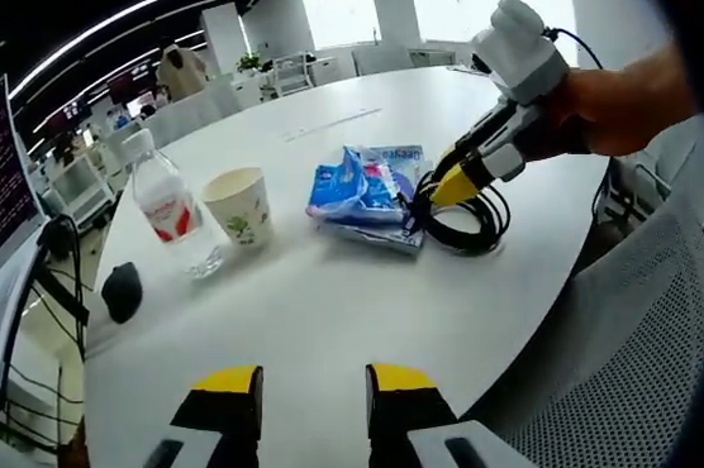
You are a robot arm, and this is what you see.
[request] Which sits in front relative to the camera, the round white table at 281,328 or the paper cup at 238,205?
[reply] The round white table
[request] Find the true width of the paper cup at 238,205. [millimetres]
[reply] Approximately 62 mm
